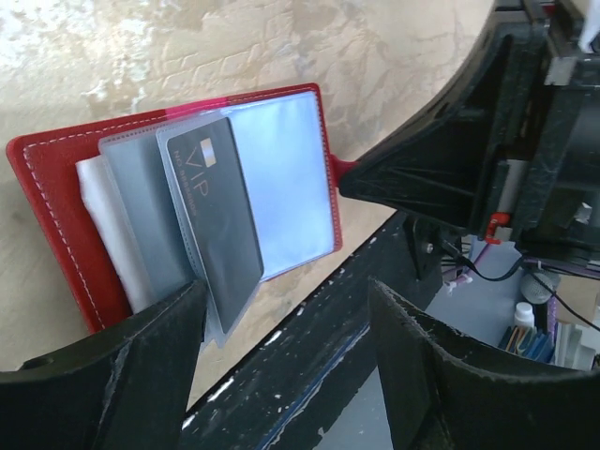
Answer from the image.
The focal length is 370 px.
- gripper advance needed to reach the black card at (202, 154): 0.038m
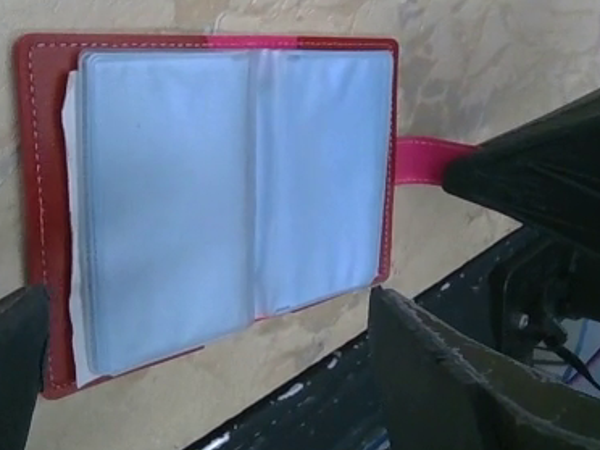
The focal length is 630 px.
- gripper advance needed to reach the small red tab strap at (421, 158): 0.108m
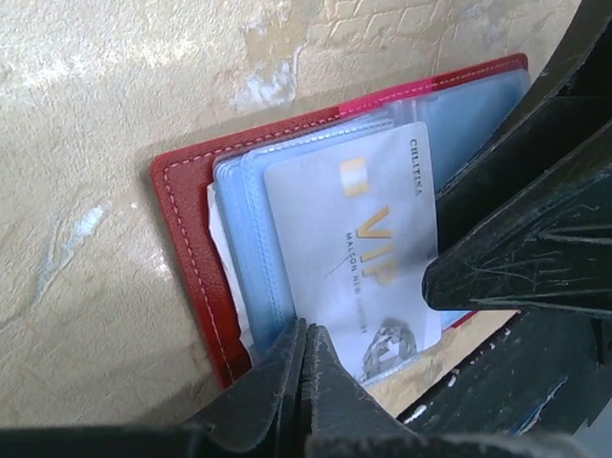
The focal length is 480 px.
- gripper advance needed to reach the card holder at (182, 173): 0.017m
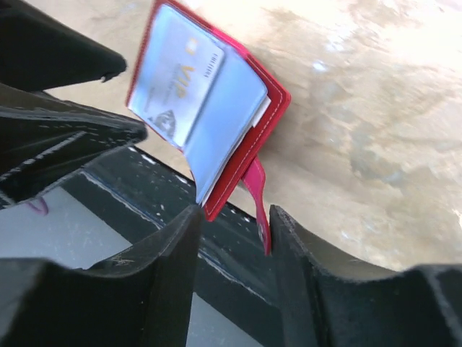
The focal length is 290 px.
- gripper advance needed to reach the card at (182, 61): 0.122m
